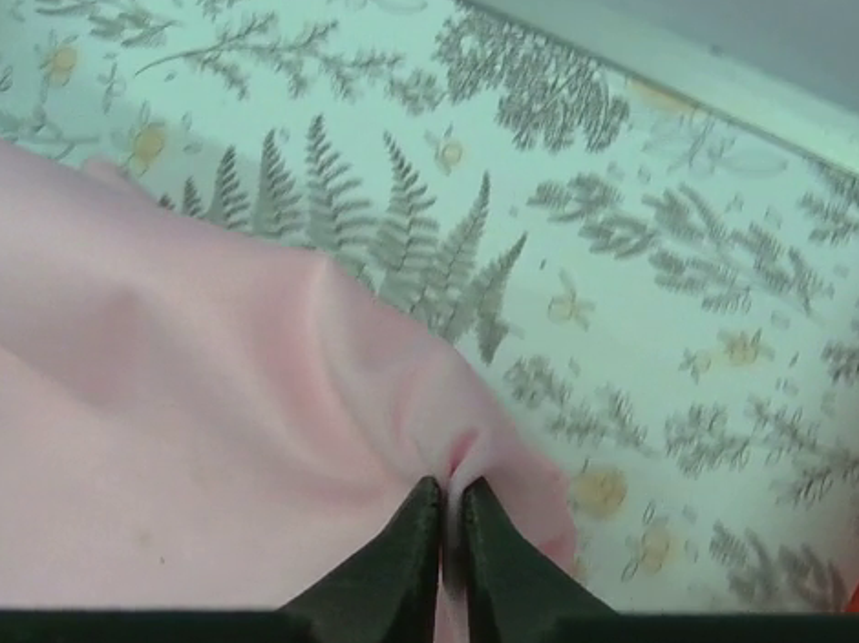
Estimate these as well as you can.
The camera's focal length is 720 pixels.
Operator: The pink cloth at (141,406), left or right of the fingertips, and how much?
Robot: Something like 8.4 cm left.
Operator: How far is the pink cloth from where the picture was taken?
Robot: 19.2 cm or so.
